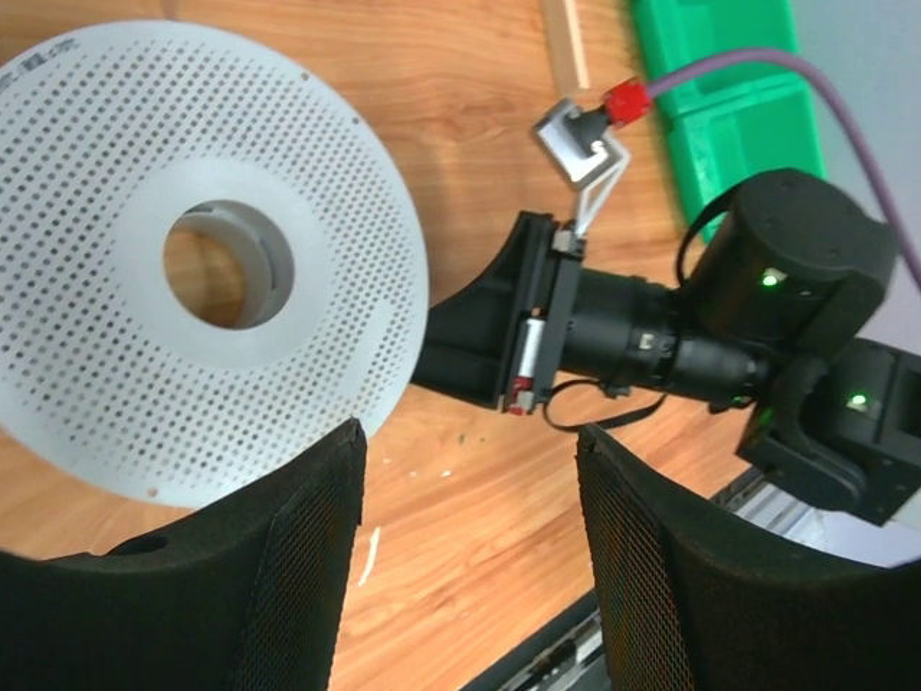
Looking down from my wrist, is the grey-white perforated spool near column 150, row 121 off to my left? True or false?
true
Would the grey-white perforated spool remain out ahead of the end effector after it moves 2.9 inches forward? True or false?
true
